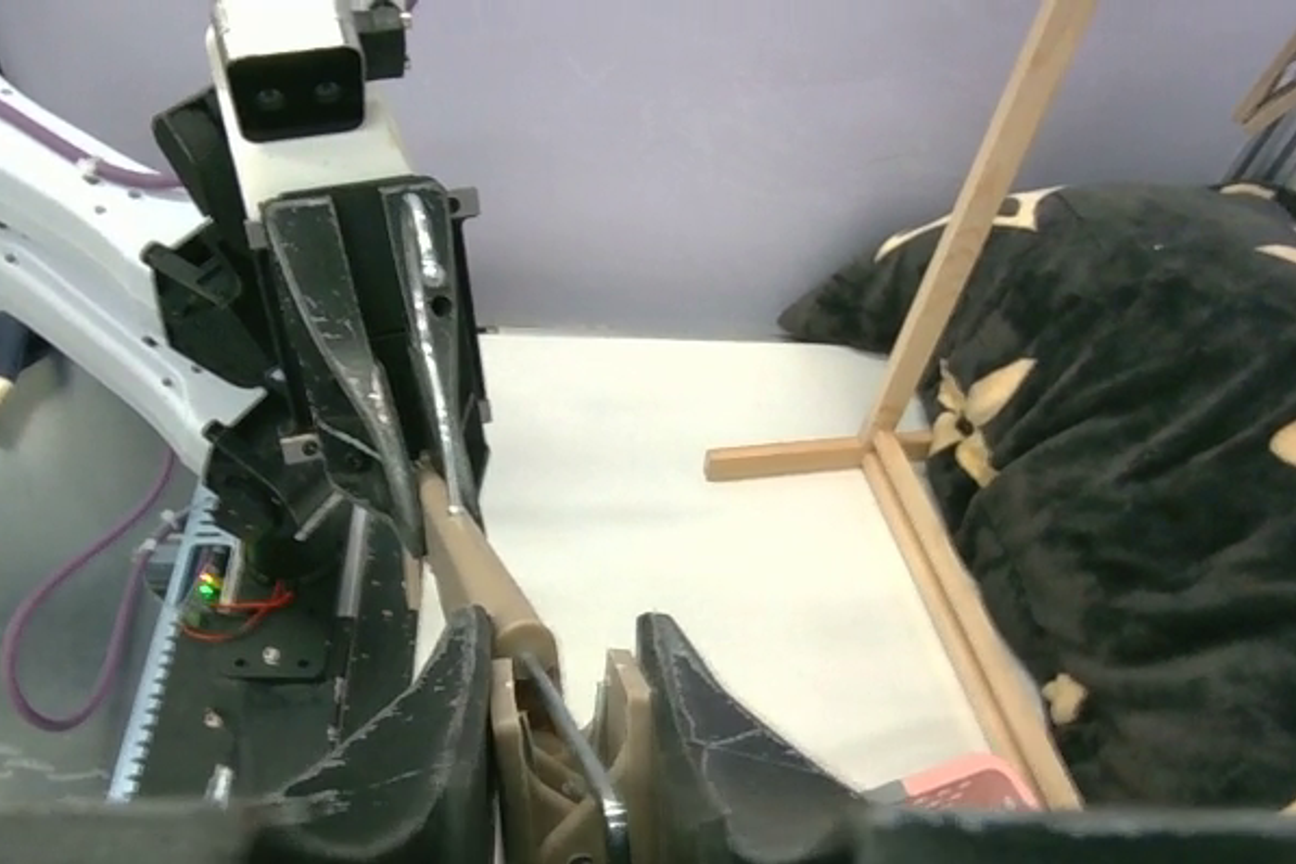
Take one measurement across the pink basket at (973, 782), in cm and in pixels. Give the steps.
Real size: about 7.0 cm
Opposite edges: (901, 781), (1025, 781)
Size in the image = 1025 - 901 = 124 px
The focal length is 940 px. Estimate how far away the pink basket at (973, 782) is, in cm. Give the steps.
Depth = focal length * real size / size in the image = 940 * 7.0 / 124 = 53.1 cm
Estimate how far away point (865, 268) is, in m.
0.801
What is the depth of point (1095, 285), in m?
0.625
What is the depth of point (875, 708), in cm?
62.9
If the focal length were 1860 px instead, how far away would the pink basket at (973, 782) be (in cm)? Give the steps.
Depth = focal length * real size / size in the image = 1860 * 7.0 / 124 = 105.0 cm
